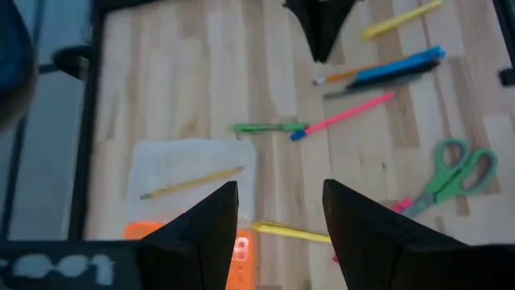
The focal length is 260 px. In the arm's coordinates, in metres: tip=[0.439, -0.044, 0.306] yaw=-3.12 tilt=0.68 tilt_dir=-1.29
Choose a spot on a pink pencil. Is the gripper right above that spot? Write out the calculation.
Pink pencil: at (385, 97)
Where the gripper would land: (308, 219)
Error right in the image ≈ 0.131 m
Error up in the image ≈ 0.181 m
Image right, in the arm's axes = (cos(yaw), sin(yaw)) = (cos(-3.12), sin(-3.12)) = (-1.000, -0.022)
Image up, in the arm's axes = (-sin(yaw), cos(yaw)) = (0.022, -1.000)
Move = error right × image right + error up × image up = 0.131 × (-1.000, -0.022) + 0.181 × (0.022, -1.000) = (-0.127, -0.184) m
Target = tip + move = (0.439, -0.044) + (-0.127, -0.184) = (0.312, -0.228) m
Length of the move = √((-0.127)² + (-0.184)²) = 0.224 m
Lined up (within 0.02 m)? 0.224 ≥ 0.02, so no
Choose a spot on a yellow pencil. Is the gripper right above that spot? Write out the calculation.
Yellow pencil: at (219, 176)
Where the gripper would land: (308, 219)
Error right in the image ≈ -0.142 m
Error up in the image ≈ 0.071 m
Image right, in the arm's axes = (cos(yaw), sin(yaw)) = (cos(-3.12), sin(-3.12)) = (-1.000, -0.022)
Image up, in the arm's axes = (-sin(yaw), cos(yaw)) = (0.022, -1.000)
Move = error right × image right + error up × image up = -0.142 × (-1.000, -0.022) + 0.071 × (0.022, -1.000) = (0.144, -0.068) m
Target = tip + move = (0.439, -0.044) + (0.144, -0.068) = (0.583, -0.112) m
Length of the move = √(0.144² + (-0.068)²) = 0.159 m
Lined up (within 0.02 m)? 0.159 ≥ 0.02, so no
